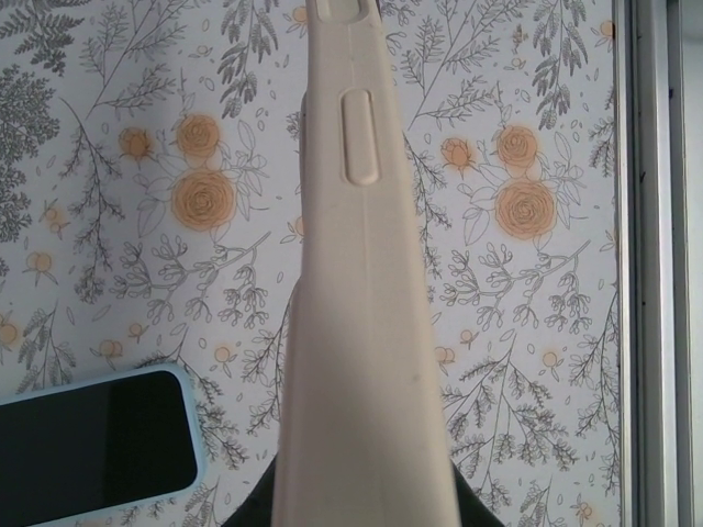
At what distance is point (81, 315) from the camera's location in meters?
0.288

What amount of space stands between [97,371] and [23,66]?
0.197 meters

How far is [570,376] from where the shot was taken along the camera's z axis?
0.298m

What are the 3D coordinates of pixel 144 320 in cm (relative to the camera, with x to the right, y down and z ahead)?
(-12.6, 3.4, 28.9)

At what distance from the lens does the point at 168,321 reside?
0.290 meters

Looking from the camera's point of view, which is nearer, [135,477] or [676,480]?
[135,477]

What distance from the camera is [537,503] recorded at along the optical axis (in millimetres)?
291

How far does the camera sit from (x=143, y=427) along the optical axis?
0.274 metres

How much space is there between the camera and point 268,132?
30.0cm

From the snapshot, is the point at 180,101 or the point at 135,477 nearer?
the point at 135,477

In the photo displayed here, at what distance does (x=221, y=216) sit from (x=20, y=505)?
201 mm

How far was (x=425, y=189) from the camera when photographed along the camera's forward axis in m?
0.302

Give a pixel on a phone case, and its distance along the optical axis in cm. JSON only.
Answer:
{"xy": [359, 275], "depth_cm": 5.0}

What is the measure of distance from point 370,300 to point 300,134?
0.839 feet

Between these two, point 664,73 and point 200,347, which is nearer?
point 200,347

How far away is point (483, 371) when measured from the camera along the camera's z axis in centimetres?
29.5

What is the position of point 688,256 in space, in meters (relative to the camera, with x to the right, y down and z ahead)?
(0.217, -0.005, 0.304)

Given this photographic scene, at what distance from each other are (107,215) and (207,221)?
0.202ft
